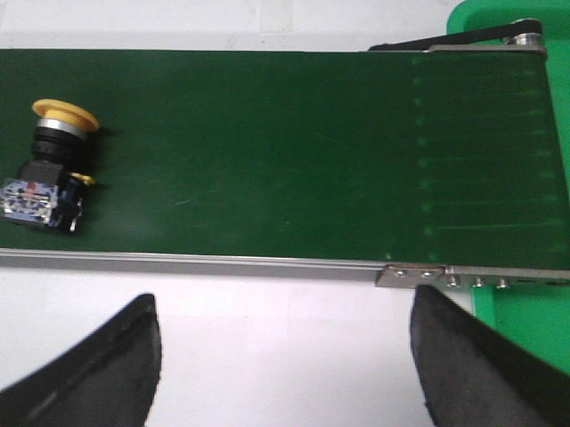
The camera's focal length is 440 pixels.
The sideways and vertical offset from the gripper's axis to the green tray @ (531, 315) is 0.170 m to the right and 0.111 m down.
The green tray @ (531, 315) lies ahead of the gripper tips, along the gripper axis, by 0.165 m.
